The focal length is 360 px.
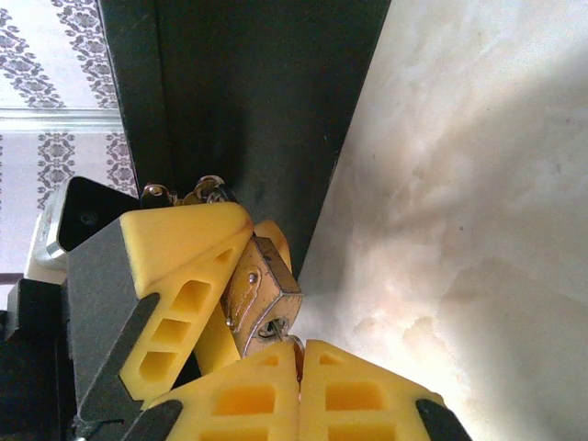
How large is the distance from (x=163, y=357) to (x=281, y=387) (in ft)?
0.189

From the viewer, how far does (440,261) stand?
10.0 centimetres

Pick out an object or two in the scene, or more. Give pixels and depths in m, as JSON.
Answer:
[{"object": "padlock", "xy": [262, 299], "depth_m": 0.110}, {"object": "painted box", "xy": [257, 92], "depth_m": 0.127}, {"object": "pale table", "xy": [478, 184], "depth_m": 0.085}]

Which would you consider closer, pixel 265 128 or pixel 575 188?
pixel 575 188

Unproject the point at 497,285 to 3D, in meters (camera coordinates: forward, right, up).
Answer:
(0.082, 0.046, -0.014)

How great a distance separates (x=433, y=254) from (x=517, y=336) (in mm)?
31

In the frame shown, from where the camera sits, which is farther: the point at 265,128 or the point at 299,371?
the point at 265,128

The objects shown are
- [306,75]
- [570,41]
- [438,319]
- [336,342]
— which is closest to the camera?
[570,41]

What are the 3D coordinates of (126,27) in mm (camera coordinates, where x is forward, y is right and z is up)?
(102, -48, 56)

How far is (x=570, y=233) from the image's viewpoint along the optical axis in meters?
0.065

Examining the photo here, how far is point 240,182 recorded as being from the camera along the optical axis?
6.25 inches

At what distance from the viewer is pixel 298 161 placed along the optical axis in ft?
0.516

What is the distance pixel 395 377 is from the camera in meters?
0.072

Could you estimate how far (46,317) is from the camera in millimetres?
127

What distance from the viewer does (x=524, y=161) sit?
0.073 meters

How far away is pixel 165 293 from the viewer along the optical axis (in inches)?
3.92

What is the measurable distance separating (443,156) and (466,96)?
1.6 centimetres

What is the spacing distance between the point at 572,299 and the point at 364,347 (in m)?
0.096
